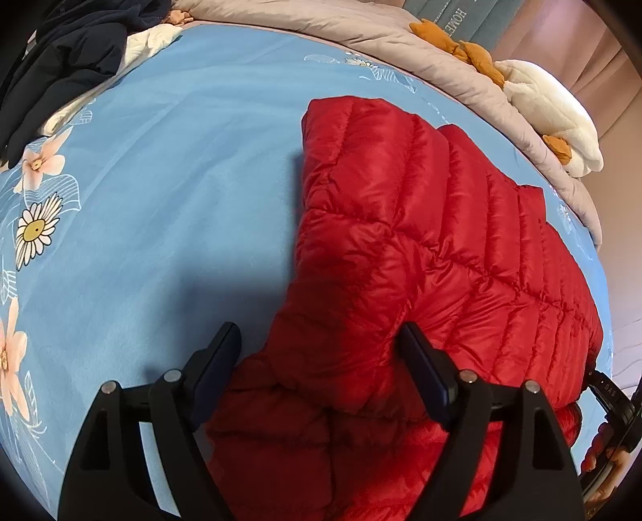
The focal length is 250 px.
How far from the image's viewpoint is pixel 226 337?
94mm

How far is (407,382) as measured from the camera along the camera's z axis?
95mm

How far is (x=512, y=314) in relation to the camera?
0.110 meters

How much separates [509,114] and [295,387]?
0.647 metres

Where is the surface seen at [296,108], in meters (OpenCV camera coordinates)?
(-0.023, -0.144, 0.198)

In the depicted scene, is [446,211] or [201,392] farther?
[446,211]

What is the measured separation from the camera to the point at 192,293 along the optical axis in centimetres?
11.4

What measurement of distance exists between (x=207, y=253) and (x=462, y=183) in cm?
15.0

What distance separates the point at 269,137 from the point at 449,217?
0.474ft

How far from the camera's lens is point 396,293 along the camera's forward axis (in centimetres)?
9.7

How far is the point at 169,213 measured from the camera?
0.420ft

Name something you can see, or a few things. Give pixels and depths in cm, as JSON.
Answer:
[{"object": "blue flowered bed sheet", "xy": [168, 168], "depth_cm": 14.1}]

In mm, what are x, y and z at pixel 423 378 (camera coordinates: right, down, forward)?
(37, 43, 78)

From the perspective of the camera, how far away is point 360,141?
0.107 metres

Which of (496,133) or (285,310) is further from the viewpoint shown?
(496,133)

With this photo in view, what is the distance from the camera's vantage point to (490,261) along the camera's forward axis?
11.4 centimetres

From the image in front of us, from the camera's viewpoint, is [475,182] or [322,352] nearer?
[322,352]

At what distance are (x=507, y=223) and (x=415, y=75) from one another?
0.426 meters
